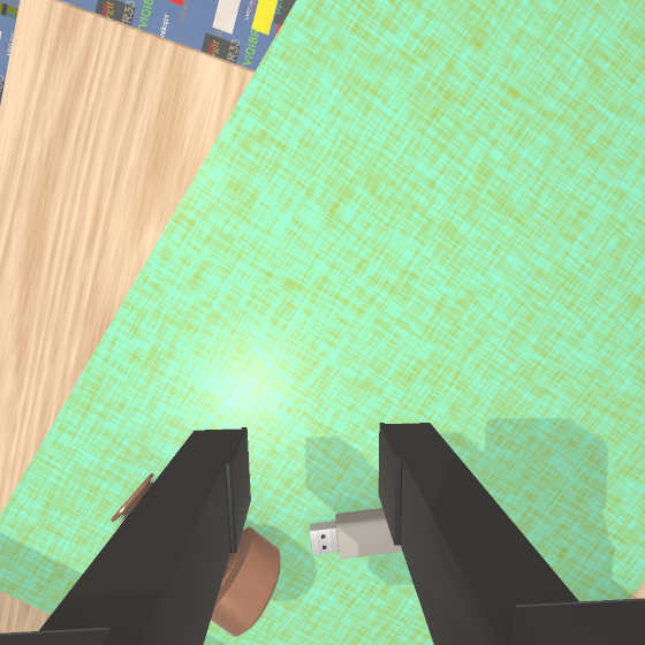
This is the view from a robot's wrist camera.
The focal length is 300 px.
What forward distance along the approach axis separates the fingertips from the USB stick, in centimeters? 3.3
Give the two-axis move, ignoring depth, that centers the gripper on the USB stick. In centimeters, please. right 1.8; down 5.6
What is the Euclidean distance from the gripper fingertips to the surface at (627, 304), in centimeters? 15.1
